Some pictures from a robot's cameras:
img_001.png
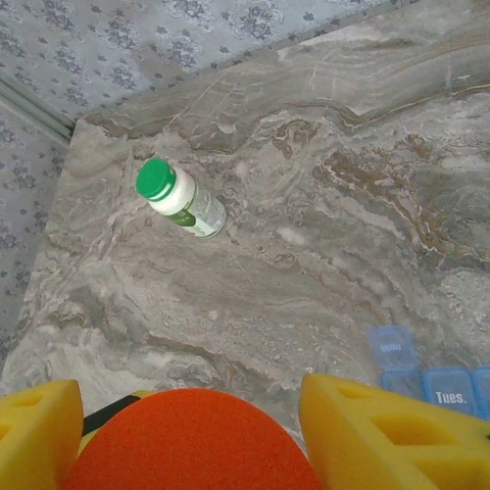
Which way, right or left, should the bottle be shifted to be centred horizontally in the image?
right
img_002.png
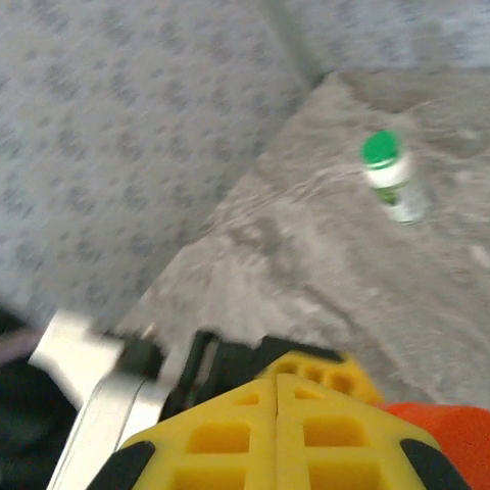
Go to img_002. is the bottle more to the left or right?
right
